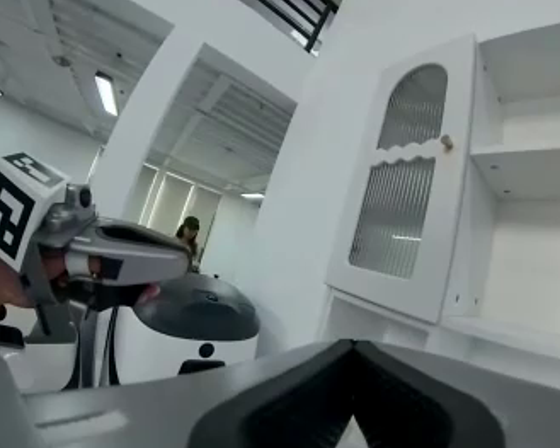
Operator: Roughly how much farther back than point <188, 283> is point <126, 157>?
A) 0.7 m B) 3.1 m C) 0.3 m D) 1.4 m
Robot: C
Operator: Quick one: point <368, 34> or point <537, 198>, which is farther out from the camera?
A) point <537, 198> B) point <368, 34>
Robot: B
Operator: the depth at point <262, 31>?
A) 0.8 m B) 1.6 m
Robot: B
Operator: I'm trying to figure out if point <273, 203> or point <409, 138> is closer to the camera. Which?
A) point <409, 138> B) point <273, 203>
Robot: A
Operator: If I drew a straight line from point <409, 138> to point <273, 203>, how long would it be?
A) 4.6 m B) 0.5 m C) 2.2 m D) 1.1 m
Robot: D
Operator: How much is the distance from point <368, 34> to point <537, 198>?
A) 0.7 m B) 1.4 m C) 0.3 m D) 0.2 m
Robot: B
